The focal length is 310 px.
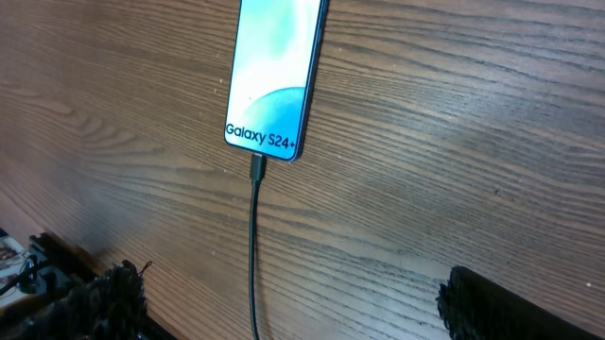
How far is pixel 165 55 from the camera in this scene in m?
0.303

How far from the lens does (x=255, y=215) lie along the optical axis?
10.50 inches

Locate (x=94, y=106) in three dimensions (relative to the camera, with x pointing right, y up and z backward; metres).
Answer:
(-0.250, 0.076, -0.370)

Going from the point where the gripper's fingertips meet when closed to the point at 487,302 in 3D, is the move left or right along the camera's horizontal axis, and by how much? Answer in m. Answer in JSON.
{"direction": "right", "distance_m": 0.046}

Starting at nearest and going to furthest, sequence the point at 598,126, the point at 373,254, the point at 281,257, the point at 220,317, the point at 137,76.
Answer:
the point at 598,126, the point at 373,254, the point at 281,257, the point at 220,317, the point at 137,76

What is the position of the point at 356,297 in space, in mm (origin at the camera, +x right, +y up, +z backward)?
(43, -96, -230)

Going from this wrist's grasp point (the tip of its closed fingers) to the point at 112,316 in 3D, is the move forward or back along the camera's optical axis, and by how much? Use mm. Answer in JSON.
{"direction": "back", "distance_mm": 18}

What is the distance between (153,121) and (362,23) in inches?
9.06

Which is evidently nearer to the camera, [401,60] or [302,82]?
[401,60]

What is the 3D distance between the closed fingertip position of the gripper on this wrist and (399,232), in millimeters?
137

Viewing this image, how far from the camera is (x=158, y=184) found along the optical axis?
32.5 centimetres

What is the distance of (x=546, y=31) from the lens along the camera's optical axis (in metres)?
0.167

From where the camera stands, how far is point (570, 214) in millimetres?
169

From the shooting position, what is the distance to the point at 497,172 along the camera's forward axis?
18.3 cm

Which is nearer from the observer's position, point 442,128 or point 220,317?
point 442,128

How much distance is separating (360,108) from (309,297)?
0.507ft

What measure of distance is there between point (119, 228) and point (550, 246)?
408 mm

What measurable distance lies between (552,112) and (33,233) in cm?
65.1

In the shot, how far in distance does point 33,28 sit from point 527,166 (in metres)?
0.591

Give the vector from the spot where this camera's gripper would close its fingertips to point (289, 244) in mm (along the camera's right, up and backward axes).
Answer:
(-8, -27, -159)

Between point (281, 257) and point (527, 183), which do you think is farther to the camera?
point (281, 257)

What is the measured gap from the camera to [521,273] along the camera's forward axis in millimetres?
182

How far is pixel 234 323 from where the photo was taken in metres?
0.288

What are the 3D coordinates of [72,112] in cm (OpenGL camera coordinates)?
(-29.5, 7.3, -39.4)

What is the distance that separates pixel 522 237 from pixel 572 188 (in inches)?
1.47

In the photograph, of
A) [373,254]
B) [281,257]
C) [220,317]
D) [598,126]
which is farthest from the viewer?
[220,317]

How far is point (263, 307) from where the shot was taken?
0.271 metres
